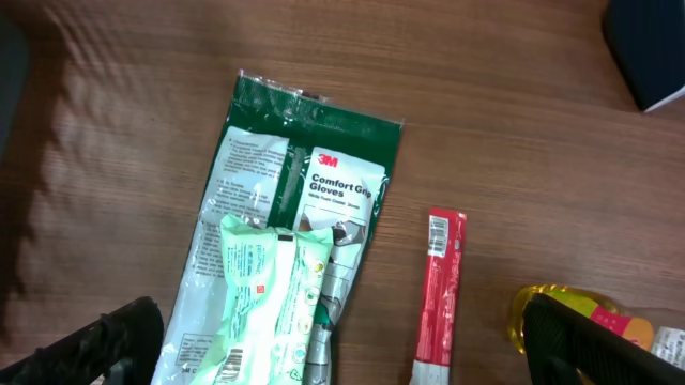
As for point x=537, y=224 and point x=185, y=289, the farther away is point x=537, y=224.
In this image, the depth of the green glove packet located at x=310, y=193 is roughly 0.270m.
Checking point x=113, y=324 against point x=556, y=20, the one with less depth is point x=113, y=324.
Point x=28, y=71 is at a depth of 0.270m.
